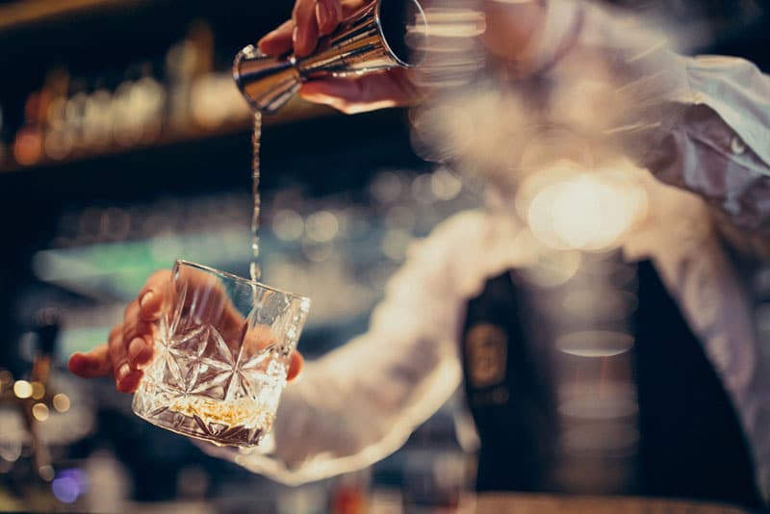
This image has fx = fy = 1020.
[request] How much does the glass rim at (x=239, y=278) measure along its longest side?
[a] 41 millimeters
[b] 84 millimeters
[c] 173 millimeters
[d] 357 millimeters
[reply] b
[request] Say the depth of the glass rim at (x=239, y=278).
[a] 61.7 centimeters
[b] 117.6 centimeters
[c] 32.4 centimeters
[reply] a
